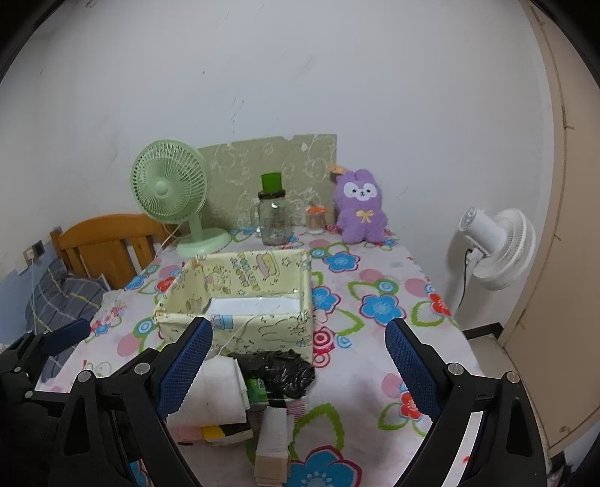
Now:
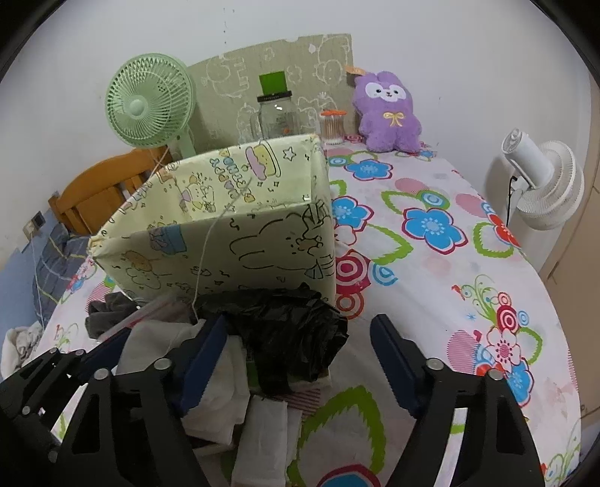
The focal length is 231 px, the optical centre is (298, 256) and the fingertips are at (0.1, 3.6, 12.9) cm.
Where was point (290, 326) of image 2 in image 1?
[285, 372]
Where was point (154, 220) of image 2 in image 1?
[189, 297]
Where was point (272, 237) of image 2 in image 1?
[281, 327]
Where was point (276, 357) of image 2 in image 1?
[278, 388]
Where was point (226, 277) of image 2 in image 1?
[252, 343]
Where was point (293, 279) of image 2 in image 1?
[288, 346]
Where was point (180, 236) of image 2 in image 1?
[231, 321]
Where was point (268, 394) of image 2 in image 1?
[274, 405]
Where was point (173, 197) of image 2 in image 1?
[200, 279]
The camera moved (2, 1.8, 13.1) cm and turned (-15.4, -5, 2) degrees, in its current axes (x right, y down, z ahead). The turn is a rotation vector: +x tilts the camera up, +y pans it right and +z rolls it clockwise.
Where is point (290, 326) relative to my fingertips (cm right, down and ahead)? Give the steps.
Match in image 1: (285, 372)
Lens distortion: too large to triangulate
Depth by eye ≈ 11.8 cm
Right of the camera = (x − centre x) × depth ÷ focal length = (290 − 298) × 11.8 ÷ 231 = -0.4 cm
Down from the camera = (y − centre y) × depth ÷ focal length = (326 − 256) × 11.8 ÷ 231 = 3.6 cm
From the fingertips = (right, down, depth) − fingertips = (-0.4, 3.6, 11.8) − (0.1, 3.6, 12.9) = (-0.5, 0.0, -1.1) cm
Between the fingers? yes
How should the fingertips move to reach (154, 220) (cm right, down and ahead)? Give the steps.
Match in image 1: (189, 297)
Lens distortion: too large to triangulate
Depth by eye ≈ 21.8 cm
Right of the camera ≈ -15.9 cm
Down from the camera ≈ -4.1 cm
From the fingertips = (right, down, depth) − fingertips = (-15.9, -4.1, 21.8) − (0.1, 3.6, 12.9) = (-16.0, -7.7, 8.9) cm
Between the fingers? no
